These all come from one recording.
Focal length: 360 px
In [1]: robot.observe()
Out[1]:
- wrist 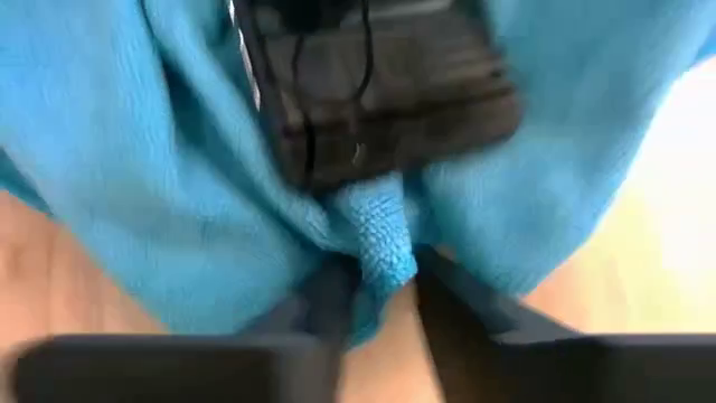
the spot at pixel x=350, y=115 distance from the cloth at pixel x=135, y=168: 2.1 inches
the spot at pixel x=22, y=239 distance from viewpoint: 4.3 inches
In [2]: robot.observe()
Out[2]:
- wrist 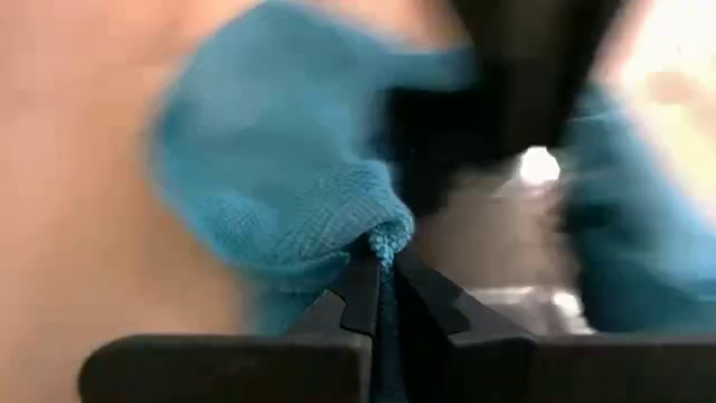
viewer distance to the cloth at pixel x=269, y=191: 4.5 inches
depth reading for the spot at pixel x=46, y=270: 3.8 inches
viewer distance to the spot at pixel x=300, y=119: 5.1 inches
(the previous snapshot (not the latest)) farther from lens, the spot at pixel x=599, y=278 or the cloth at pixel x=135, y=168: the spot at pixel x=599, y=278
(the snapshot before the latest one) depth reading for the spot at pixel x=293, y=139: 3.5 inches
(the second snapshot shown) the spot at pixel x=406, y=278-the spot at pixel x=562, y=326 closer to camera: the spot at pixel x=406, y=278
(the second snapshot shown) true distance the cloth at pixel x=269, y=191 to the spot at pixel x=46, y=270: 2.4 inches
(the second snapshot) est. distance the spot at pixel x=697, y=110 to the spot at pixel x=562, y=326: 5.5 inches
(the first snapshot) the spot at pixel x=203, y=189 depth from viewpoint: 3.7 inches
